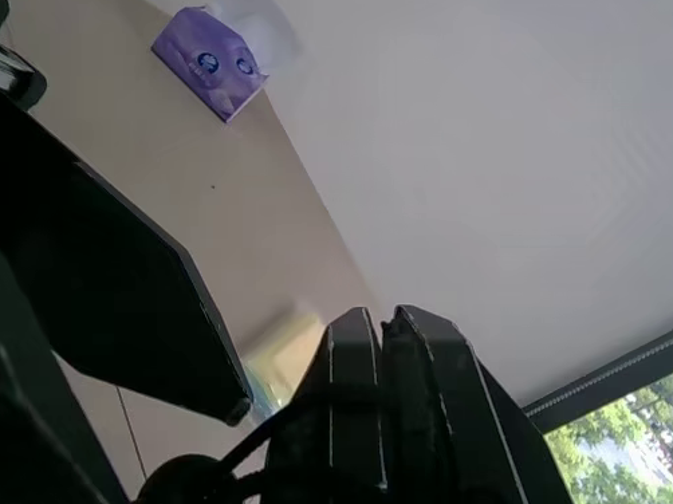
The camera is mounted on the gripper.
**Question:** does the surface at (544, 385) sit closer to the lens than the surface at (105, 306) does
Options: No | Yes
**Answer:** No

**Question:** What's the distance from my viewpoint to the surface at (216, 358)?
Options: 103 millimetres | 30 millimetres | 55 millimetres | 193 millimetres
**Answer:** 103 millimetres

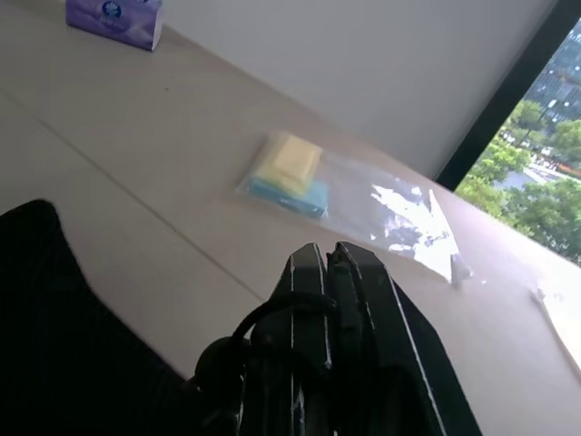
**Question:** does the surface at (234, 281) sit closer to the lens than the surface at (467, 94) does
Options: No | Yes
**Answer:** Yes

**Question:** What's the distance from my viewpoint to the surface at (413, 269)?
Options: 369 millimetres | 803 millimetres
**Answer:** 369 millimetres

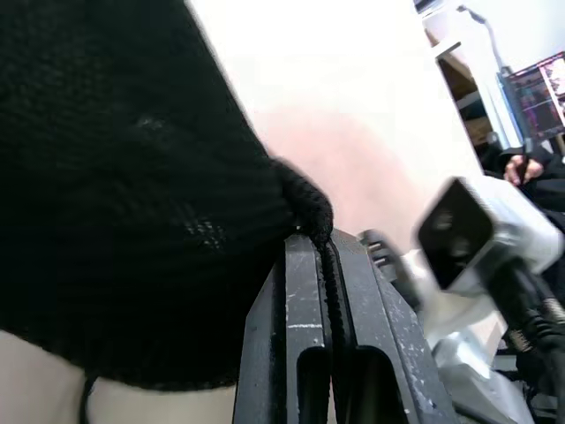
**Question:** does the surface at (84, 408) sit closer to the lens than the surface at (327, 139) does
Options: No | Yes
**Answer:** Yes

**Question:** What's the distance from my viewpoint to the surface at (222, 150)?
Options: 81 millimetres | 49 millimetres
**Answer:** 81 millimetres

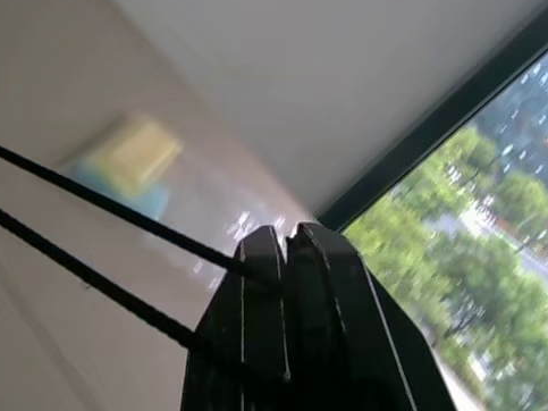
**Question:** does the surface at (305, 40) sit closer to the lens than the surface at (196, 389) does
Options: Yes | No
**Answer:** No

**Question:** What's the distance from my viewpoint to the surface at (450, 90)?
Options: 1040 millimetres | 11024 millimetres | 2284 millimetres | 5018 millimetres
**Answer:** 1040 millimetres

